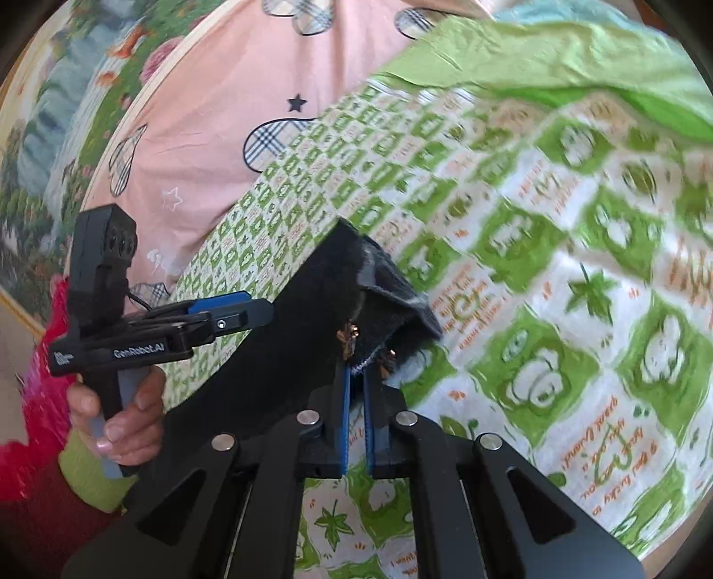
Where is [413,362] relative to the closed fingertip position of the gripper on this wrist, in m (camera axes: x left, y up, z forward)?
(-0.029, 0.002, 0.003)

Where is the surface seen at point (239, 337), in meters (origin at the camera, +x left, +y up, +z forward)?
(0.150, -0.057, 0.333)

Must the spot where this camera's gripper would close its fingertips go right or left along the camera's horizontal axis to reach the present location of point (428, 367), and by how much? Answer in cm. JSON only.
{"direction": "right", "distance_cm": 3.5}

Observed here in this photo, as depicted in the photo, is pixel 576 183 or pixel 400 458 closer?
pixel 400 458

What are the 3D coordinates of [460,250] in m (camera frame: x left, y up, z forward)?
(-0.060, 0.024, 0.144)

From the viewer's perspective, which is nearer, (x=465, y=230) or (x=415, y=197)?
(x=465, y=230)

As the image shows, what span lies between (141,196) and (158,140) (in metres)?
0.14

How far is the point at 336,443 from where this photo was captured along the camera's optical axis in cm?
7.3

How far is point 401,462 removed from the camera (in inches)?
2.59

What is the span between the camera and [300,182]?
0.44 m

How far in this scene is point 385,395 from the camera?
0.09 meters

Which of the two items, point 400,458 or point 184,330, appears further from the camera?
point 184,330

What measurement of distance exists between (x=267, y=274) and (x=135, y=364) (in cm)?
28.2

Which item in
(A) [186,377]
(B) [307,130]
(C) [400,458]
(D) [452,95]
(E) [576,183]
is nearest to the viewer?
(C) [400,458]

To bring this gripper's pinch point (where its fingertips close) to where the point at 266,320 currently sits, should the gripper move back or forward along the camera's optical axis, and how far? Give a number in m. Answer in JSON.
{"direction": "forward", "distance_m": 0.055}

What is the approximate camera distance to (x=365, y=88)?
419mm

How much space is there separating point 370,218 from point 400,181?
46 millimetres

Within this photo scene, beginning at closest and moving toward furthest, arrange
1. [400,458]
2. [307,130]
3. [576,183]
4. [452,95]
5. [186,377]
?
[400,458], [576,183], [452,95], [186,377], [307,130]

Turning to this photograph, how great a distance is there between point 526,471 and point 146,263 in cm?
80.7

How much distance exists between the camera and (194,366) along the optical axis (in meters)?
0.40

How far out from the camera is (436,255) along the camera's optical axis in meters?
0.16

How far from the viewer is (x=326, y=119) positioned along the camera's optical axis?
0.46 m

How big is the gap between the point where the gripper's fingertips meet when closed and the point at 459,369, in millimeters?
49

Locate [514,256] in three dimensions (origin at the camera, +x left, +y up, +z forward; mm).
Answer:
(-80, 18, 118)

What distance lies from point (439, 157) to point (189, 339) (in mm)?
241

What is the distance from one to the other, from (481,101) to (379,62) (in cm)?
41.8

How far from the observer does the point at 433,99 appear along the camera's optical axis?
11.38 inches
